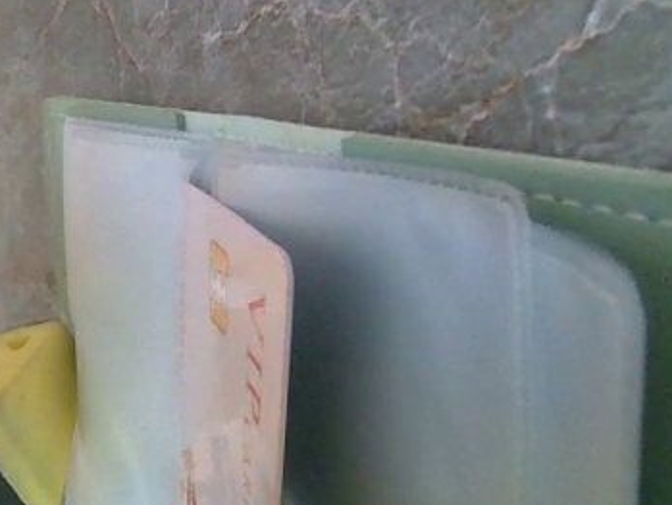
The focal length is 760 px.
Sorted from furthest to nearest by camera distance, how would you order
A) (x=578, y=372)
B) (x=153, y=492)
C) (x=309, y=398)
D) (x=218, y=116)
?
(x=153, y=492) → (x=218, y=116) → (x=309, y=398) → (x=578, y=372)

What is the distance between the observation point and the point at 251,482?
94mm

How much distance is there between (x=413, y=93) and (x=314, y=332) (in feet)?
0.108

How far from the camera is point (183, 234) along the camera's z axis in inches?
4.88

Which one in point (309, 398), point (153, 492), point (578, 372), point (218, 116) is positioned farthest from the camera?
point (153, 492)

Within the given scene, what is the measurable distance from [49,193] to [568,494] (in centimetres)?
15.6

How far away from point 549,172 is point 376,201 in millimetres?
21

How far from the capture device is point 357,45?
0.097 metres

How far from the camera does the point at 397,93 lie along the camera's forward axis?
3.61 inches

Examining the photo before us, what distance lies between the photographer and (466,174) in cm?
8.3

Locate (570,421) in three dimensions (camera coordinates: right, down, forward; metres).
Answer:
(0.022, 0.016, 0.071)

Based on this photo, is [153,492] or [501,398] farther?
[153,492]

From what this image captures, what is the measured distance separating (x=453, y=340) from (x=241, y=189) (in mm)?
44

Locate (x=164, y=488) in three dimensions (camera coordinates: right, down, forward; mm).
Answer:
(-32, 44, 138)

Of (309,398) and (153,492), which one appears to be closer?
(309,398)

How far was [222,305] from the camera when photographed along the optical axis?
4.18 inches

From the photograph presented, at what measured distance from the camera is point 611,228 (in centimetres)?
7.1

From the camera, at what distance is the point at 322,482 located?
101mm

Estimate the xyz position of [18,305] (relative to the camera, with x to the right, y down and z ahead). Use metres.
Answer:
(-0.093, 0.015, 0.212)

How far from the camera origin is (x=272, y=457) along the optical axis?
88 mm

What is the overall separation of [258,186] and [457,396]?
4.4cm

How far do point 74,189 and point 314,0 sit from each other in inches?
3.21

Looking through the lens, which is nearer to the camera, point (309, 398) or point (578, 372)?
point (578, 372)
